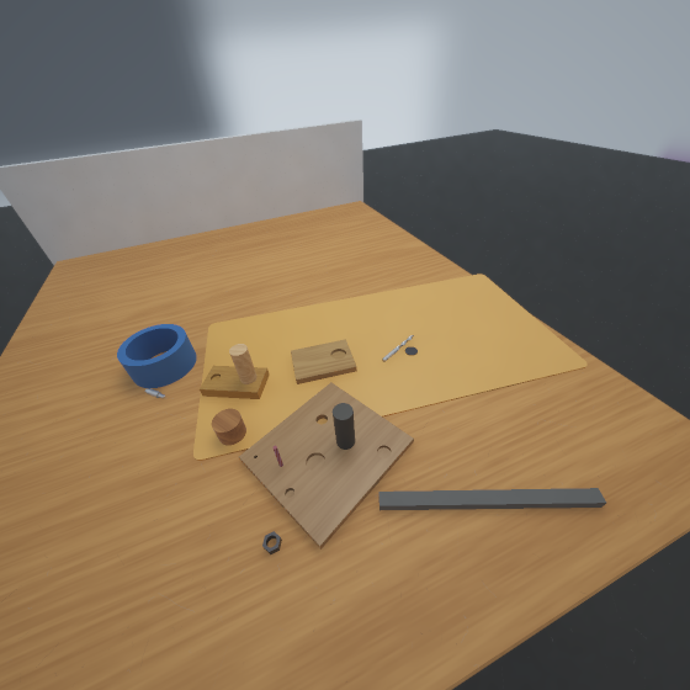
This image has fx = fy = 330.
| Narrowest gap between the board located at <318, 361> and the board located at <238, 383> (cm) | 3.8 cm |
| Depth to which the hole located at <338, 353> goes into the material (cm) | 0.6 cm |
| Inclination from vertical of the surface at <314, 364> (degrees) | 90° |
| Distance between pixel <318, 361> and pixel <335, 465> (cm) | 17.3 cm |
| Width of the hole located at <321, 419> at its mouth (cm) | 1.5 cm |
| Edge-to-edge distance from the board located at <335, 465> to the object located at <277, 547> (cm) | 2.0 cm |
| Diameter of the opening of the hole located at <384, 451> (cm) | 1.7 cm |
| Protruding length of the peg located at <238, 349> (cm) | 5.6 cm |
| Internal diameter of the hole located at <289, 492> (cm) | 1.1 cm |
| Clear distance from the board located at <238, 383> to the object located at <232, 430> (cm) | 4.0 cm |
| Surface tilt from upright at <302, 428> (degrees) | 90° |
